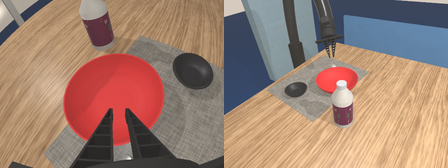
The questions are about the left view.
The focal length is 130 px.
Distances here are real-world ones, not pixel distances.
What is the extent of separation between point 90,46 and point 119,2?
28.8cm

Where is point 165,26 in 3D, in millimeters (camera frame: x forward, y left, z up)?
(359, -166, 176)

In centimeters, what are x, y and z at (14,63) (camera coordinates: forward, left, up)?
(42.5, 39.4, 8.0)

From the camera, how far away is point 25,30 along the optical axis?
0.578 meters

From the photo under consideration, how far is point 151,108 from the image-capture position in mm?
217

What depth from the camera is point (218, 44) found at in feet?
0.936

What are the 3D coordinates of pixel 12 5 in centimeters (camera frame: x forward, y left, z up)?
(163.2, 181.8, 142.1)

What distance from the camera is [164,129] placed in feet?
0.700

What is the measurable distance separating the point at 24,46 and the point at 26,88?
261 mm

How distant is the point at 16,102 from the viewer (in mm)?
314

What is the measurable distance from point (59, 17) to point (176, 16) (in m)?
0.507

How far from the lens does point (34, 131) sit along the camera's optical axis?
256mm

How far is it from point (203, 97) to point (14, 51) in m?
0.710

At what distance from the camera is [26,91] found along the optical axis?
32.7 centimetres

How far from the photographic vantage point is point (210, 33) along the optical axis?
0.313 meters

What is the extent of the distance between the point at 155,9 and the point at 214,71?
1.038 ft

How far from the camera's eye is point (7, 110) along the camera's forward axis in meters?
0.305
